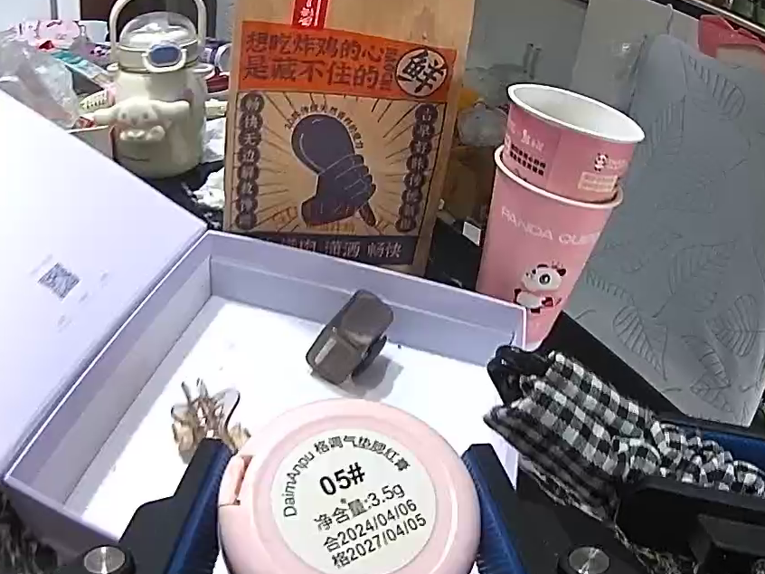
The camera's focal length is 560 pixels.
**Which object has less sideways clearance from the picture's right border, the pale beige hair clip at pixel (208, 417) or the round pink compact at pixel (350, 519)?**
the round pink compact

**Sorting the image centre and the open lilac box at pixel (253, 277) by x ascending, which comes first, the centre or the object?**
the object

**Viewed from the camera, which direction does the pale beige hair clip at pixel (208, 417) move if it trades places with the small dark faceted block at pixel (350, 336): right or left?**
right

